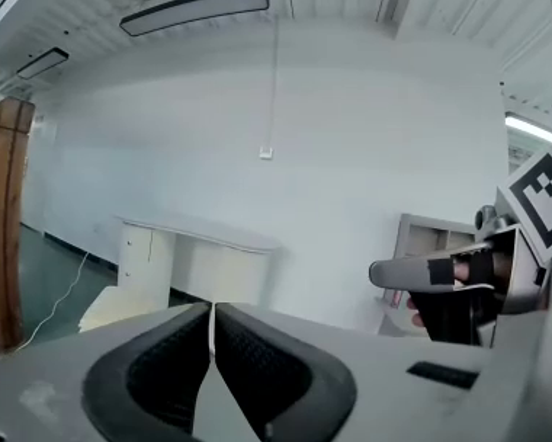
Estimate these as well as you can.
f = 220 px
Operator: How do the surface at (145,281) and the dressing table seen at (189,250) compare, which is closer to the camera?
Robot: surface at (145,281)
Operator: how far between the surface at (234,131) and the dressing table seen at (189,250)
I need it in m.
Robot: 1.04
Operator: Estimate how far the surface at (166,63) lies from the surface at (359,34) in the physical scene. I need it in m.
Robot: 1.78
